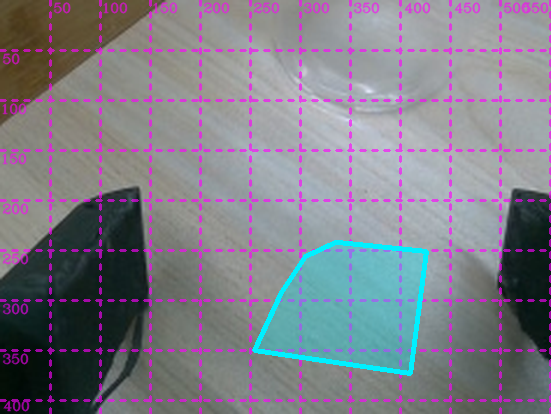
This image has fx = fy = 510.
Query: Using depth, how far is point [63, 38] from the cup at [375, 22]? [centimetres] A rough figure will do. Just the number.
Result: 8
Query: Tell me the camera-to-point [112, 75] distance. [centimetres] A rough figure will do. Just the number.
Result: 13
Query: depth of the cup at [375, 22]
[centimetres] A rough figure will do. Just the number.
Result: 10
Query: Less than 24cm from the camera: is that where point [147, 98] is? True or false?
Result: true
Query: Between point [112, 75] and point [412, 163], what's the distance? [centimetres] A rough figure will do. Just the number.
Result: 8
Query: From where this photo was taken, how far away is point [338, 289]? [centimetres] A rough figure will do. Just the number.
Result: 10
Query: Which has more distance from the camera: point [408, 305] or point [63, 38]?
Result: point [63, 38]
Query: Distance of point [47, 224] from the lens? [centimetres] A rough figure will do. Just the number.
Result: 11
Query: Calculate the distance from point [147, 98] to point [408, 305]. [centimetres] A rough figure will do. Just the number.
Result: 8
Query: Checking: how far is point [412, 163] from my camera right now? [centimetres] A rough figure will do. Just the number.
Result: 12
